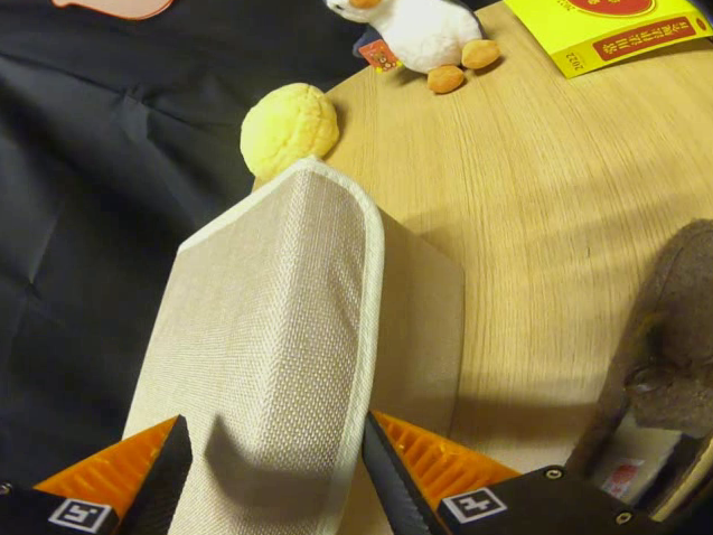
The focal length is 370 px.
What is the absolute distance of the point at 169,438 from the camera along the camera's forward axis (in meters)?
0.11

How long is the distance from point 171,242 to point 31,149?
1.726 ft

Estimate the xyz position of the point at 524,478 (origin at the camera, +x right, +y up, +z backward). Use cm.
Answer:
(5.0, -6.3, -7.6)

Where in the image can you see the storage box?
(273,357)

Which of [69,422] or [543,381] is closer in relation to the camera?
[543,381]

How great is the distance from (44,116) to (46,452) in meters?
1.07

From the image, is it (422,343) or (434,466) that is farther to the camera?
(422,343)

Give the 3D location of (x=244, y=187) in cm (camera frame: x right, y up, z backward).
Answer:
(-33.6, 28.6, -106.6)

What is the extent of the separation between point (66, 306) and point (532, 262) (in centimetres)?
95.2

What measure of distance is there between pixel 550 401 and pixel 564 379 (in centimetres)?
2.0

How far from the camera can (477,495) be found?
72 millimetres

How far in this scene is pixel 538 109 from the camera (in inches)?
12.12

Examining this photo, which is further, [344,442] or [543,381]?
[543,381]

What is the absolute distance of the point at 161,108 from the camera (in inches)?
33.33

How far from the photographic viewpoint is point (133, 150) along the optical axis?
848 millimetres

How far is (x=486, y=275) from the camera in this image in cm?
30.4

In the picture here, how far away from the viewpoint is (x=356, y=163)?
507mm

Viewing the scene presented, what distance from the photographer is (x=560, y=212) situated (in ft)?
0.89

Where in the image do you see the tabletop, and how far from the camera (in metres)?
(553, 189), 0.280 metres
